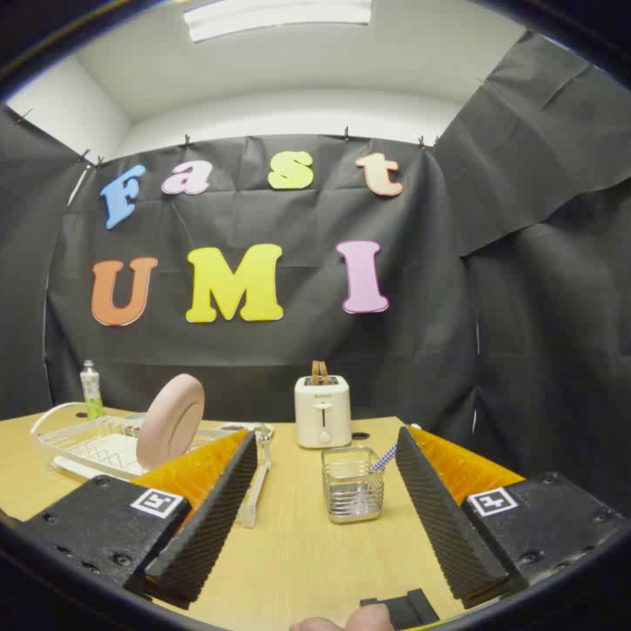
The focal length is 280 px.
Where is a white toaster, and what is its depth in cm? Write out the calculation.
Position in the image: (322, 410)
Opposite edges: (294, 412), (349, 410)
Apparent size = √((349 - 294)² + (412 - 410)²) = 55 px
Physical size ≈ 11.5 cm
Depth = focal length × physical size / apparent size = 280 × 11.5 / 55 = 58.5 cm
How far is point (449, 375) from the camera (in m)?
0.94
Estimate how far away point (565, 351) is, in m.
0.55
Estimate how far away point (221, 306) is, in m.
0.90
